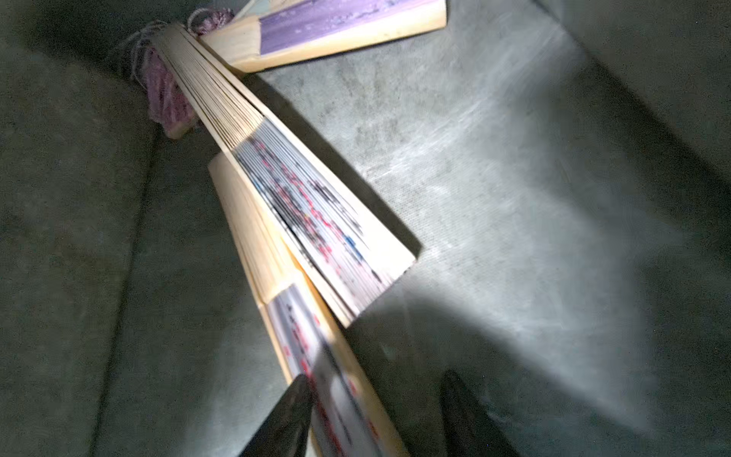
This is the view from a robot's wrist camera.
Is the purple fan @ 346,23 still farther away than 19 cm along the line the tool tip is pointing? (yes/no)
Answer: no
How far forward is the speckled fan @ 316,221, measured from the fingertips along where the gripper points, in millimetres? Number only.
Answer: 33
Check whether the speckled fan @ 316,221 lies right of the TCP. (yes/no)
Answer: no
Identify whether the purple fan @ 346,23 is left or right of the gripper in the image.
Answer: left
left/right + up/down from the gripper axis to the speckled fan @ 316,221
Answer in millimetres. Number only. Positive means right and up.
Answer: [-22, 46]
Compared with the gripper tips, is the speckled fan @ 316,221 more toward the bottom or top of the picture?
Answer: top
